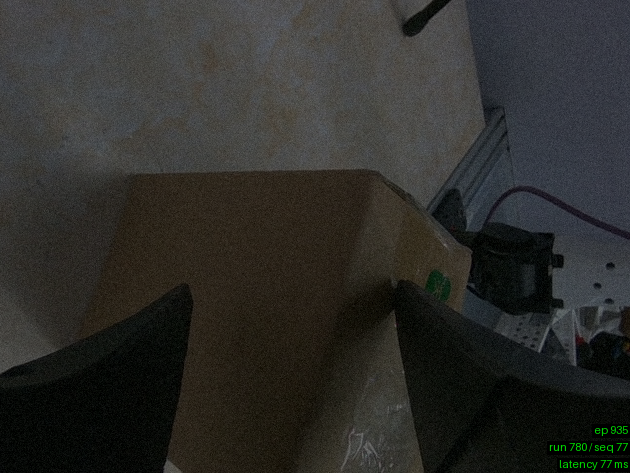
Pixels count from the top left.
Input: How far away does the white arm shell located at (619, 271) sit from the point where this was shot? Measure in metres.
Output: 0.386 m
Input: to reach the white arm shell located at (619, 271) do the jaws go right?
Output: yes
